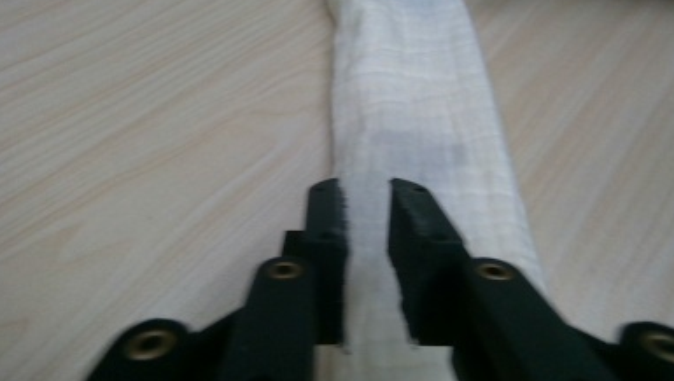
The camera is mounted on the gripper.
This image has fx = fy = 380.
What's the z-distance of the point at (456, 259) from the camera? 0.075 m
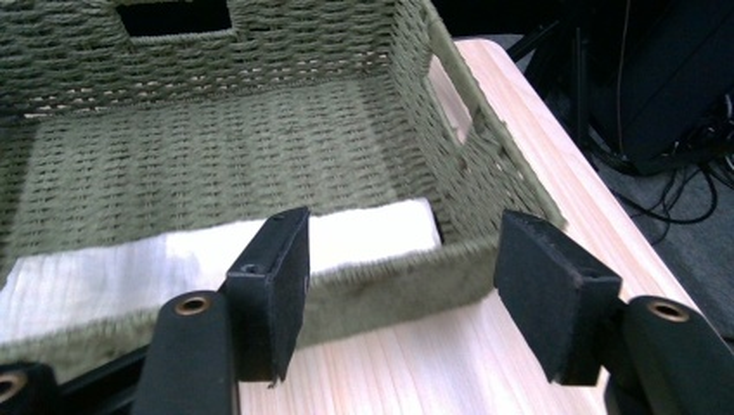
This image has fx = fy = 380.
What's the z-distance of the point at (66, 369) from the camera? 0.161 m
